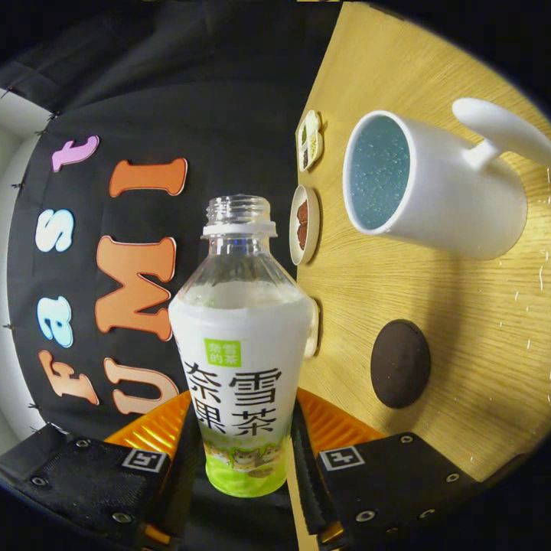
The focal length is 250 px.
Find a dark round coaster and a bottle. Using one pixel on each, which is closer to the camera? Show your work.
Dark round coaster: pixel (400, 350), depth ≈ 19.0 cm
Bottle: pixel (240, 311), depth ≈ 8.1 cm
Compare the depths: 8.1 < 19.0
Closer to the camera: bottle
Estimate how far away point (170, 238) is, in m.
0.718
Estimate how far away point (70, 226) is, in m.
0.743
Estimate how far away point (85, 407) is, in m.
0.804
